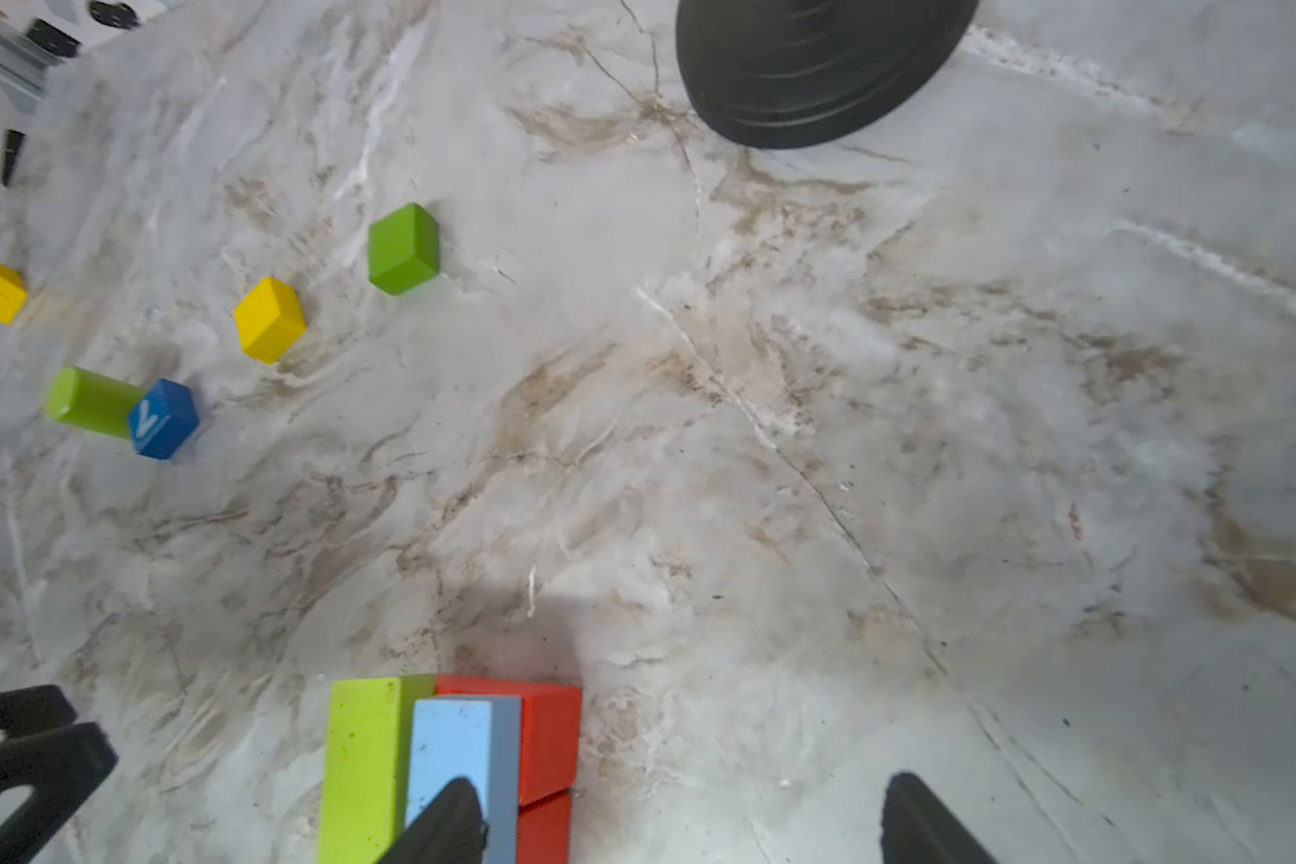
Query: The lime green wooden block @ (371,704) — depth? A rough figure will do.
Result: 7 inches
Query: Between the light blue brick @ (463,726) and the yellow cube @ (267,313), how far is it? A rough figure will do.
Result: 10 inches
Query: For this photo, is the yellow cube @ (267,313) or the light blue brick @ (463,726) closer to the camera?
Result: the light blue brick
